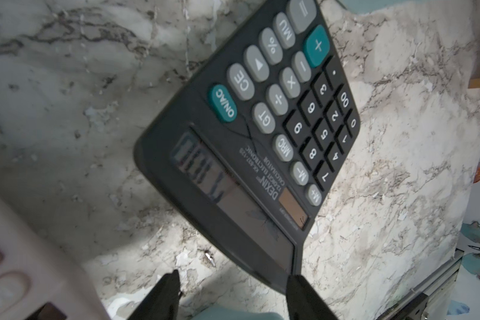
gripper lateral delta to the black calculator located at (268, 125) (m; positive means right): +0.018
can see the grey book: No
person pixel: Not in this picture
